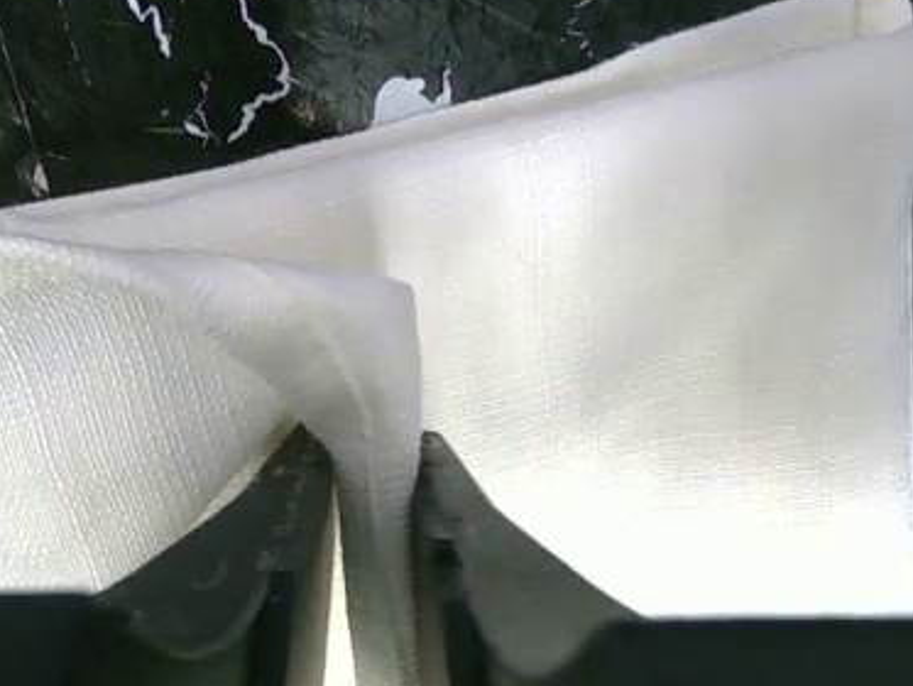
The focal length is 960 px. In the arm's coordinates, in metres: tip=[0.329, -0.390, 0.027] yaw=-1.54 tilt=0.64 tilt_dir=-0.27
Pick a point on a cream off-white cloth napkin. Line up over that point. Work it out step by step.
Cream off-white cloth napkin: pixel (625, 278)
Going straight down, the gripper lands at: (375, 448)
Error right in the picture ~ 0.041 m
Error up in the picture ~ 0.026 m
Picture right, in the arm's axes = (cos(yaw), sin(yaw)) = (cos(-1.54), sin(-1.54)) = (0.031, -1.000)
Picture up, in the arm's axes = (-sin(yaw), cos(yaw)) = (1.000, 0.031)
Move = error right * picture right + error up * picture up = 0.041 * (0.031, -1.000) + 0.026 * (1.000, 0.031) = (0.027, -0.040) m
Target = tip + move = (0.329, -0.390) + (0.027, -0.040) = (0.356, -0.430) m
Distance to move = sqrt(0.027**2 + (-0.040)**2) = 0.048 m
Lined up to begin with (within 0.02 m)? 0.048 >= 0.02, so no
